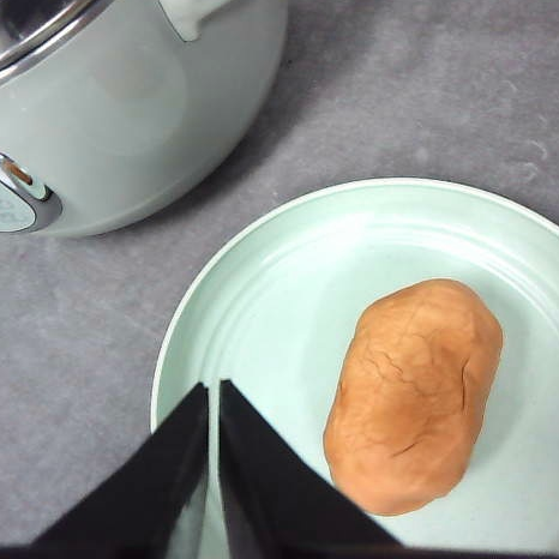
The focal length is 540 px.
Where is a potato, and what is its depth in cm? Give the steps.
Pixel: (406, 420)
Opposite edges: (379, 513), (444, 280)
Size in the image = √((444 − 379)² + (513 − 280)²) = 242 px
Physical size ≈ 8.7 cm
Depth = focal length × physical size / size in the image = 540 × 8.7 / 242 = 19.4 cm
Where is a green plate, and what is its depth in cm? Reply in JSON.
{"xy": [266, 318], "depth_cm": 27.0}
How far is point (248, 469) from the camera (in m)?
0.085
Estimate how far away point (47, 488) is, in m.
0.285
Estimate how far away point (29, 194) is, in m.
0.258
